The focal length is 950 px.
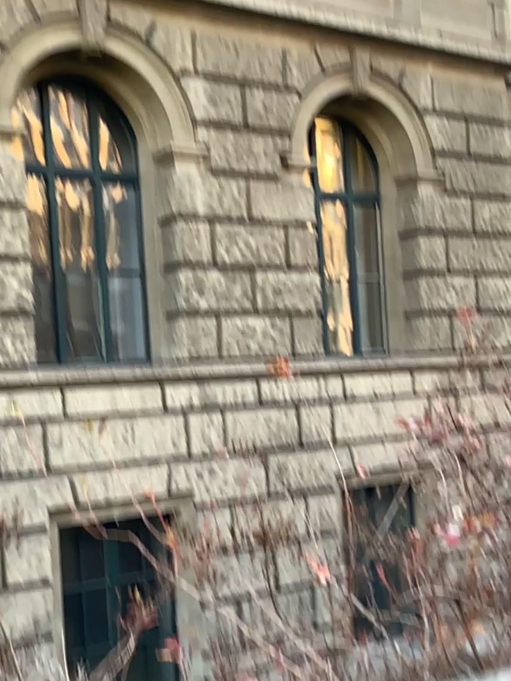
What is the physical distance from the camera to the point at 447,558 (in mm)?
2846

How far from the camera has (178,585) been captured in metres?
2.14

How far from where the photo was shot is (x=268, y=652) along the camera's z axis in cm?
224

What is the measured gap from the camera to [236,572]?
7.62ft

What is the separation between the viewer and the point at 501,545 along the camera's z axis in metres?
2.93

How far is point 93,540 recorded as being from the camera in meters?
2.17
